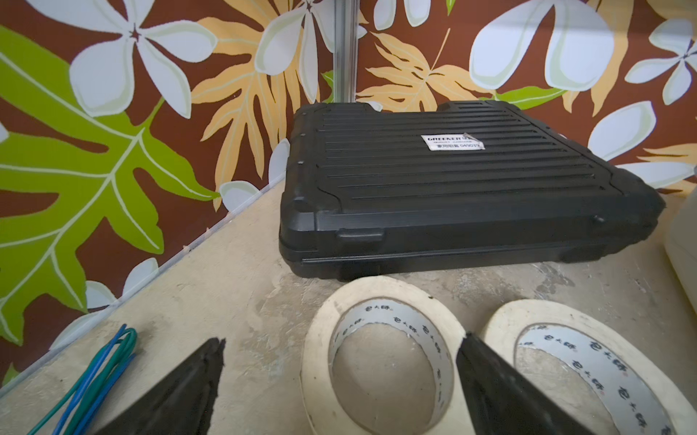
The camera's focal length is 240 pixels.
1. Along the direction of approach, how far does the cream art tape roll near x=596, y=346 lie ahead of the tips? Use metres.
0.049
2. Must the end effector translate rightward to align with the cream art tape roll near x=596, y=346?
Yes
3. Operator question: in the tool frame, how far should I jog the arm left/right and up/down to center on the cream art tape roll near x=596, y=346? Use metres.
0.174 to the right and 0.065 down
